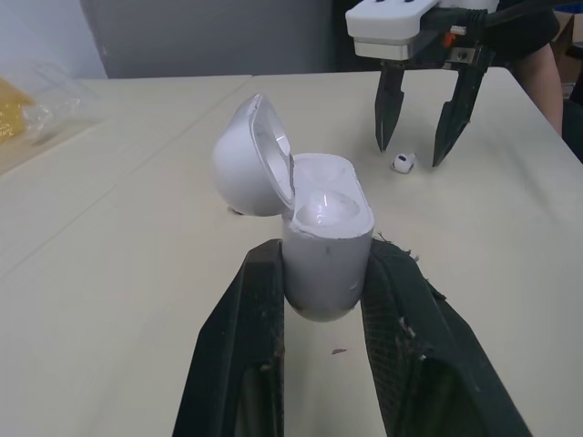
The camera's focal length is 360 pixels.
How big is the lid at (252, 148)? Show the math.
True span ≈ 2.9 cm
Endpoints: (251, 98), (254, 215)
Span in pixels = √((254 − 251)² + (215 − 98)²) = 117 px
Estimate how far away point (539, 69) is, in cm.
53.5
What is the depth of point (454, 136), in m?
0.274
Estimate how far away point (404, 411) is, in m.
0.065
